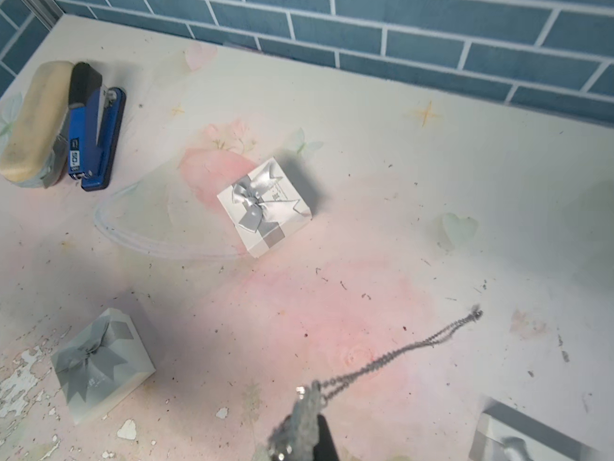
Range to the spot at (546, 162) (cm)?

34.6 cm

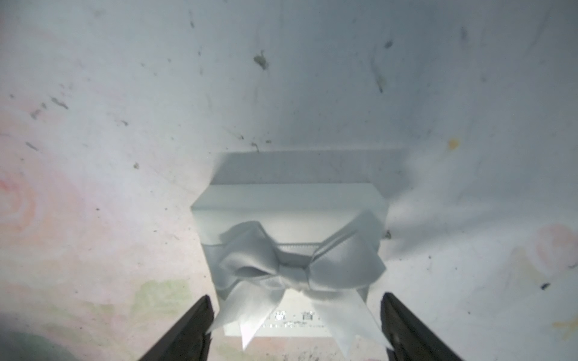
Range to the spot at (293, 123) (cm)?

8.2 cm

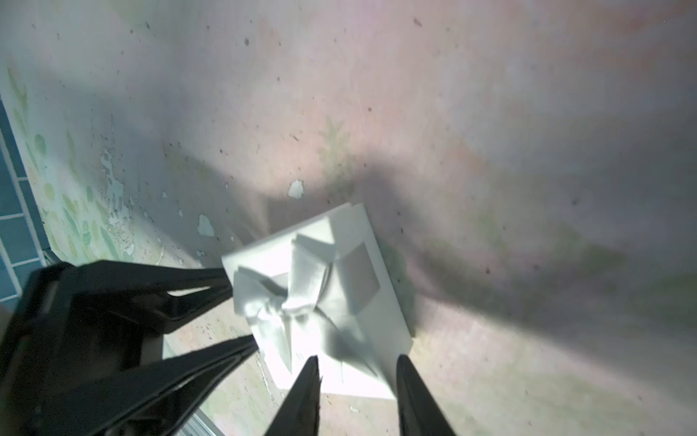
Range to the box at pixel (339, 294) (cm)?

9.4 cm

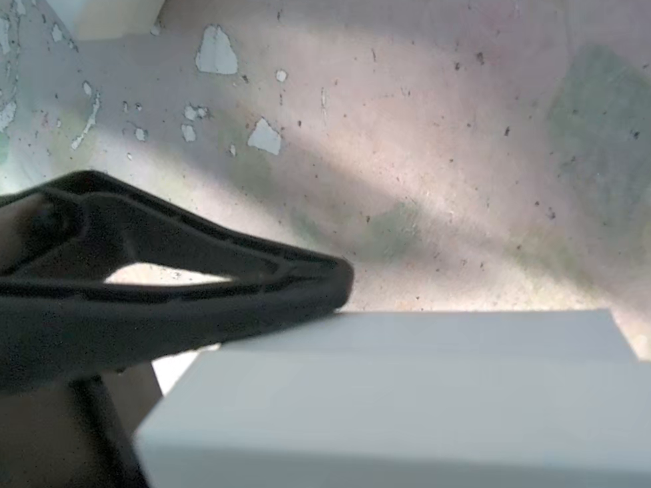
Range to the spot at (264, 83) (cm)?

18.0 cm

